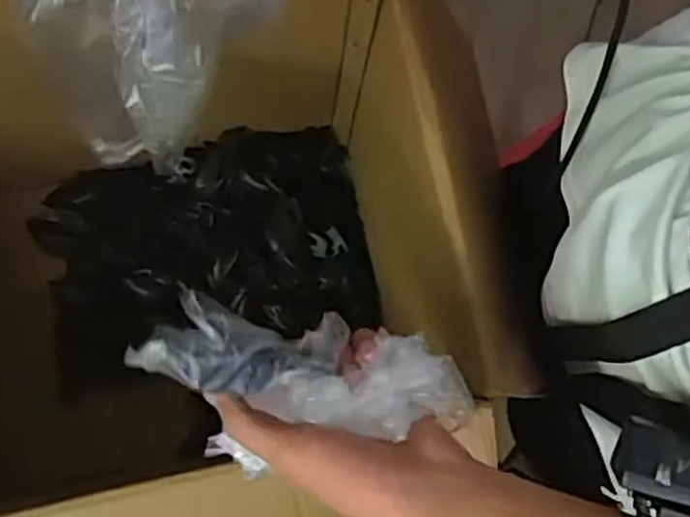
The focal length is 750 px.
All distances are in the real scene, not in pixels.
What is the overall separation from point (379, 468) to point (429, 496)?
0.027 m

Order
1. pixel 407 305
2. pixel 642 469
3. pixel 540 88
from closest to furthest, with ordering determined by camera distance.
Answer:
1. pixel 642 469
2. pixel 407 305
3. pixel 540 88

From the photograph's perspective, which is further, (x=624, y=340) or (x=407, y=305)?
(x=407, y=305)

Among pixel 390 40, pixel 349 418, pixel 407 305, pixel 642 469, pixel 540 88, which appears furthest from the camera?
pixel 540 88

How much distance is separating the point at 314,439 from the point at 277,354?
4.6 cm

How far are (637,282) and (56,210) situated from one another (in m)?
0.706

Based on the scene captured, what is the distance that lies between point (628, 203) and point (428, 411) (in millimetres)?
150

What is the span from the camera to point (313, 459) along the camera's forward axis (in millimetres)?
370

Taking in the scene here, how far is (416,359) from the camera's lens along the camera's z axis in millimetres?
413

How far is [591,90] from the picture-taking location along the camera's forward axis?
0.490m

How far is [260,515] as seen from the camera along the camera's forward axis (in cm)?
52.3

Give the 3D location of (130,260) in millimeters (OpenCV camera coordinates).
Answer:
(-251, 3, 871)

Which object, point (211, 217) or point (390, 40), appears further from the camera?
point (211, 217)

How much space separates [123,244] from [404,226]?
0.347 m

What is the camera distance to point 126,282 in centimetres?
86.5

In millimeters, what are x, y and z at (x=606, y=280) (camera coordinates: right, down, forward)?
(139, 12, 410)

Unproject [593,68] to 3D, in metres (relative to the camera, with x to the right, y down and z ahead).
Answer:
(0.156, -0.120, 0.485)

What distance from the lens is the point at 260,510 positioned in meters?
0.523

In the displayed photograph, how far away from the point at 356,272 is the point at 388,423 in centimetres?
49.1

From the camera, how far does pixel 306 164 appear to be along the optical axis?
3.014 feet

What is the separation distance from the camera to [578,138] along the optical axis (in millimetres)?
511

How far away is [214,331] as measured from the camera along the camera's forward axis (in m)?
0.351

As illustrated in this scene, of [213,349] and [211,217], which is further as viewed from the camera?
[211,217]
